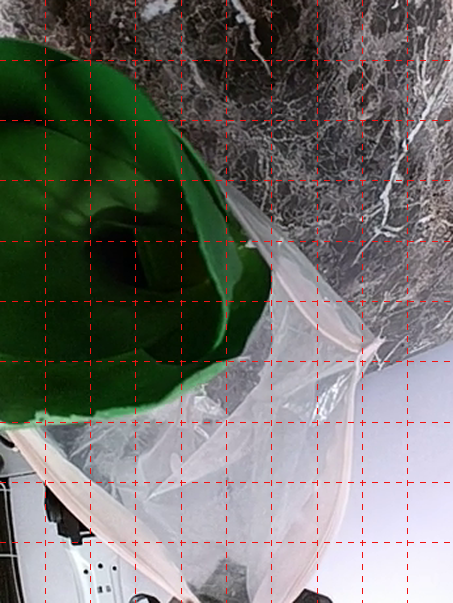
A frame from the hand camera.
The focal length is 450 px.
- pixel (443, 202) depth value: 34.4 cm.
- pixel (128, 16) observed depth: 16.1 cm.
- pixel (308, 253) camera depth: 35.3 cm.
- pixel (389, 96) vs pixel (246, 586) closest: Pixel (246, 586).
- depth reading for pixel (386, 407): 74.4 cm.
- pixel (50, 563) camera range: 65.4 cm.
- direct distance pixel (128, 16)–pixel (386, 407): 73.5 cm.
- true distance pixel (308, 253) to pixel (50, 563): 68.8 cm.
